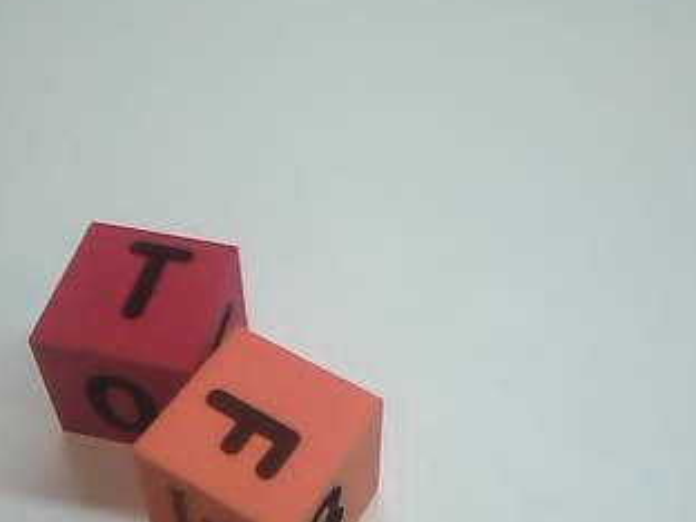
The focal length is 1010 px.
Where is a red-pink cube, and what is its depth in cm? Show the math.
Position in the image: (130, 329)
Opposite edges: (81, 433), (187, 237)
Size in the image = √((187 − 81)² + (433 − 237)²) = 223 px
True size ≈ 7.3 cm
Distance = focal length × true size ÷ size in the image = 1010 × 7.3 ÷ 223 = 33.1 cm
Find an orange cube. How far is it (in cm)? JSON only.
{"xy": [259, 474], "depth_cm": 26.9}
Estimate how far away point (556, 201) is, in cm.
40.8
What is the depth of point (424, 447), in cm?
33.2
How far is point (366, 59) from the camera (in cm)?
47.1
